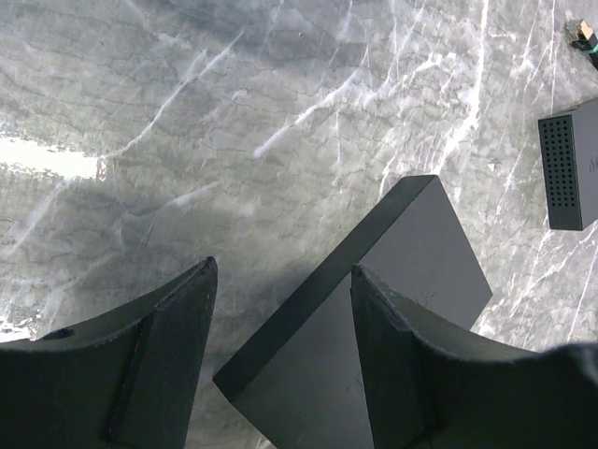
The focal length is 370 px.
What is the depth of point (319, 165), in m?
0.20
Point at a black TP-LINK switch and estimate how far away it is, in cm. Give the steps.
Pixel: (570, 131)
Edge pixels: (568, 109), (568, 229)
Apparent size = 229 − 109 = 120 px
Physical size ≈ 10.1 cm
Depth = focal length × physical size ÷ apparent size = 370 × 10.1 ÷ 120 = 31.1 cm
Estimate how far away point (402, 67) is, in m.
0.22
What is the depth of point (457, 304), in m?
0.22
